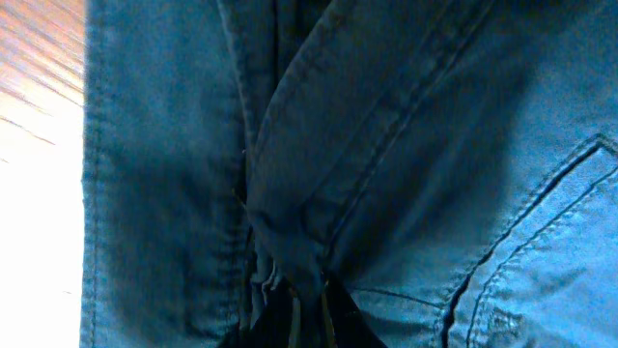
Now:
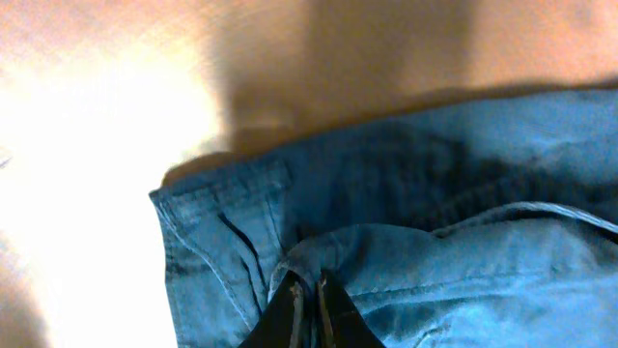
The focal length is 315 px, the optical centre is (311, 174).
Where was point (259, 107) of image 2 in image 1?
out of view
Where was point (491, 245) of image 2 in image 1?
out of view
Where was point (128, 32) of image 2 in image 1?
out of view
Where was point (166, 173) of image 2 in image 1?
out of view
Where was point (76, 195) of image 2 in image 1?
out of view
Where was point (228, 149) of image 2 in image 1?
out of view
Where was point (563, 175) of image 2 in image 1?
out of view
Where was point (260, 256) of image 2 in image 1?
out of view
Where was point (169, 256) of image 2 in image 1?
out of view
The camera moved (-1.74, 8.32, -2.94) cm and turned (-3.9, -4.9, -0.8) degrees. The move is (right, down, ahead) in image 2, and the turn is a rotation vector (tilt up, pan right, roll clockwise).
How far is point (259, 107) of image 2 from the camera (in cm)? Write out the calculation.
In image 1: out of view, so can't triangulate
Estimated depth ≈ 13.4 cm
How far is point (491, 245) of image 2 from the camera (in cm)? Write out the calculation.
In image 1: out of view, so can't triangulate
Estimated depth ≈ 15.8 cm
